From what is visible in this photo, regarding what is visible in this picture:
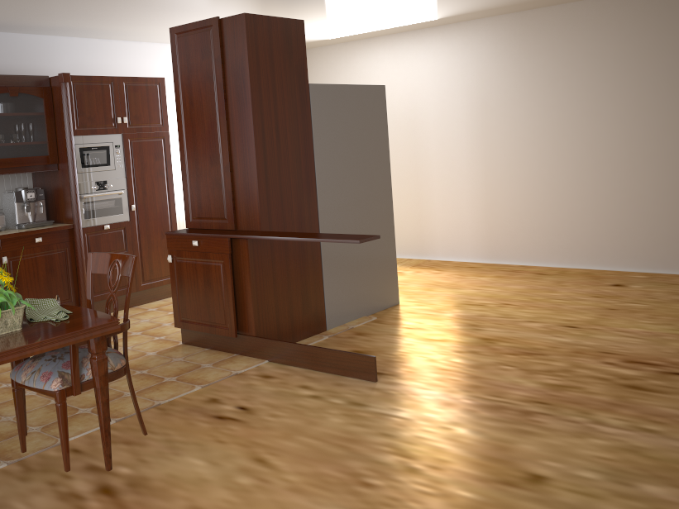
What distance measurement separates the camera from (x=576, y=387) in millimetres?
3845

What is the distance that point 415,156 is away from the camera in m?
7.82

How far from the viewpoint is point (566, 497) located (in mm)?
2771

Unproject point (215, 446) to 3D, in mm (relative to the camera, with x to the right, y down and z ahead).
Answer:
(-567, 873, 3438)

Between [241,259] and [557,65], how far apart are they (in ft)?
12.3

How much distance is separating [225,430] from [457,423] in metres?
1.11

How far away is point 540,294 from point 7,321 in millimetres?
4347

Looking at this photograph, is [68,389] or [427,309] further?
[427,309]

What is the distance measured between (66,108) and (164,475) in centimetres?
365

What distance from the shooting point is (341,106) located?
5284mm

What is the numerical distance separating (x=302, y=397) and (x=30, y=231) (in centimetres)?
291

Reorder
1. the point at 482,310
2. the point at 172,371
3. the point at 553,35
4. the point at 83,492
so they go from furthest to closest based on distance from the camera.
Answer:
the point at 553,35, the point at 482,310, the point at 172,371, the point at 83,492

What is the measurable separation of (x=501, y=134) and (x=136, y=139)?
3484 mm

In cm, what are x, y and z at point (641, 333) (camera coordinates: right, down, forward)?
(191, 50, 470)

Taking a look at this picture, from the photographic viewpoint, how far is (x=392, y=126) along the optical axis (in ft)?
26.1

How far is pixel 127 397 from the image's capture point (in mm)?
4166

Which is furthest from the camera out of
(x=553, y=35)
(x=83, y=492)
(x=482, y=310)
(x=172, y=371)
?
(x=553, y=35)

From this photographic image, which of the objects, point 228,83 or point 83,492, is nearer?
point 83,492

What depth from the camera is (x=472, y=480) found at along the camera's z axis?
2.94m

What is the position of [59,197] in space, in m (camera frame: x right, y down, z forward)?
(-2.32, -0.47, 6.04)

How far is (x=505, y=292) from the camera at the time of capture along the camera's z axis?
20.1ft

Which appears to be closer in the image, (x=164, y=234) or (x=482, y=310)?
(x=482, y=310)

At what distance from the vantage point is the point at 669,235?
20.8 feet
